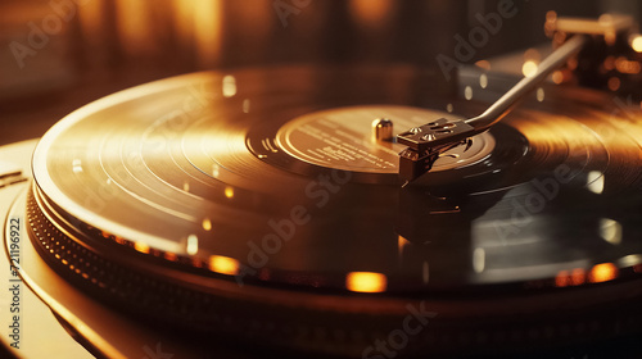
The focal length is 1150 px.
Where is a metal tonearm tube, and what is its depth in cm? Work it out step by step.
Location: (470, 127)
Edge pixels: (399, 167), (587, 40)
Size in the image = sqrt((587 - 399)^2 + (167 - 40)^2) = 227 px
True size: about 11.5 cm
Depth = focal length * true size / size in the image = 1150 * 11.5 / 227 = 58.3 cm
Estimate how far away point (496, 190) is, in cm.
56.9
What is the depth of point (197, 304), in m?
0.492
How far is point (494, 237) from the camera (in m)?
0.514
